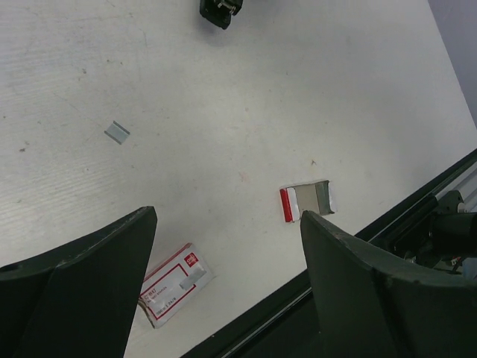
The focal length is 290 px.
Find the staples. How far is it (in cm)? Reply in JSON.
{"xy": [116, 133], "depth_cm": 26.1}
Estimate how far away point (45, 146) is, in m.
0.23
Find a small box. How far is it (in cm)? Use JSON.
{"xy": [173, 283], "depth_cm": 25.3}
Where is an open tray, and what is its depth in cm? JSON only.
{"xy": [305, 203], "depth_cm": 34.1}
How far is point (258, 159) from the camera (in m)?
0.33
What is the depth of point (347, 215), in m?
0.37
